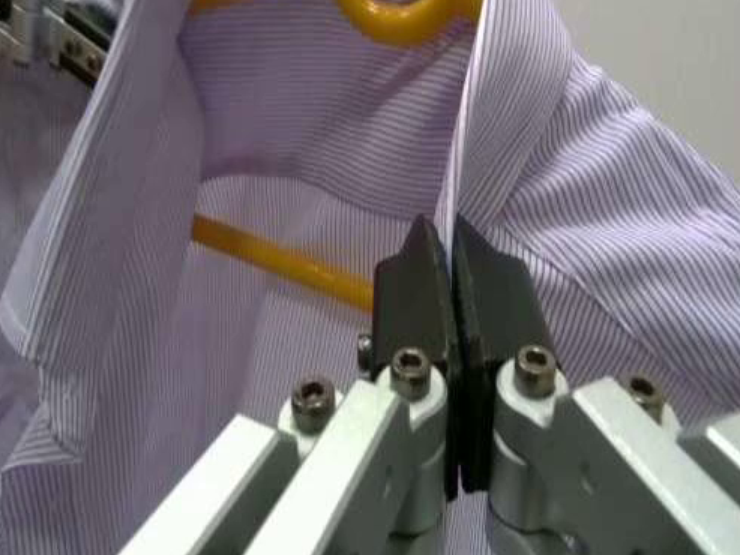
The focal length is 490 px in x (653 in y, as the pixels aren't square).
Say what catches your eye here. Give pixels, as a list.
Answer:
- yellow hanger (278, 261)

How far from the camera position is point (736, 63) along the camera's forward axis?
47.3cm

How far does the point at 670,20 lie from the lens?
1.629ft

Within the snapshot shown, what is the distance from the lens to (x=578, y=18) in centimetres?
53.5

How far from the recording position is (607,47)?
0.52 metres

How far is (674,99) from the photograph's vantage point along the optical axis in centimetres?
49.8

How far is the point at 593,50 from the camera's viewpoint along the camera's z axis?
53.0 cm
